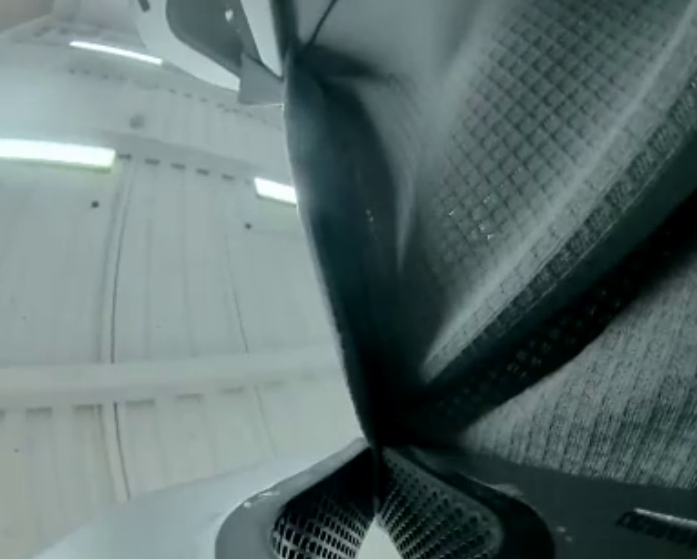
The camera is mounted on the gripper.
Query: If I'm looking through this camera, how far away is the point at (191, 159) in cm?
Result: 226
Query: What's nearer the camera in this picture, the point at (297, 390) or the point at (137, 450)?
Result: point at (137, 450)
Query: Please determine how far apart the point at (191, 159) and the point at (275, 332) are. Give it in cm.
Result: 180
Query: camera to the point at (275, 332) distance pls
Give it in cm.
Result: 177
